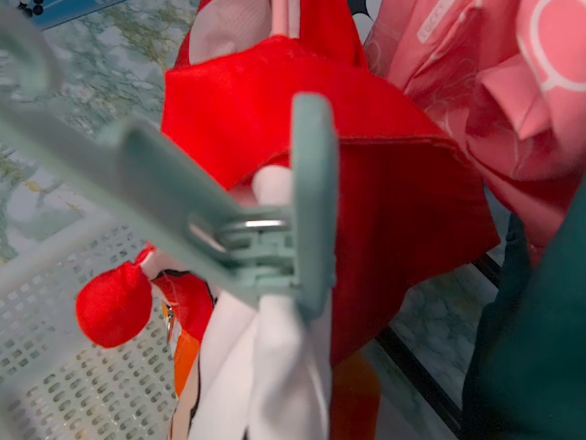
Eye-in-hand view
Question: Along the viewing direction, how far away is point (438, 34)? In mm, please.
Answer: Estimated at 198 millimeters.

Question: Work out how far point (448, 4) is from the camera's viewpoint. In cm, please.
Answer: Approximately 18.7 centimeters.

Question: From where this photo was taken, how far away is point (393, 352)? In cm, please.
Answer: Depth: 49.3 centimeters.

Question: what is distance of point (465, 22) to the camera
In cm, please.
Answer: Its depth is about 19.2 centimeters.

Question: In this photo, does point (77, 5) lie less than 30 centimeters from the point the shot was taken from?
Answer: No.

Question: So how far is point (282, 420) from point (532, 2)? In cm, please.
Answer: About 14.2 centimeters.

